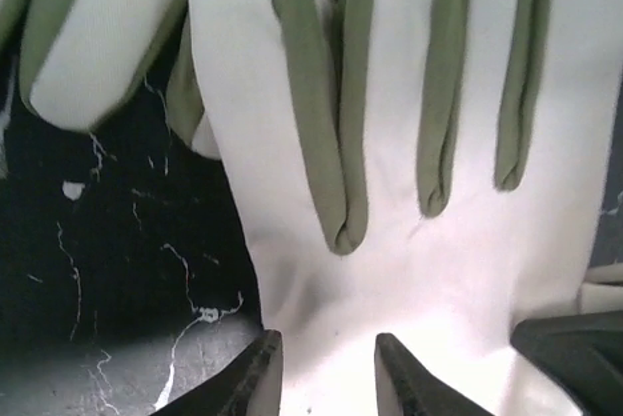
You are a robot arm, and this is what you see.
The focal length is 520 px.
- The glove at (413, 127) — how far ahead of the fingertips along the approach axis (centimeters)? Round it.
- 6 centimeters more.
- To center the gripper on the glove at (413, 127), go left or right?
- I'd say right.
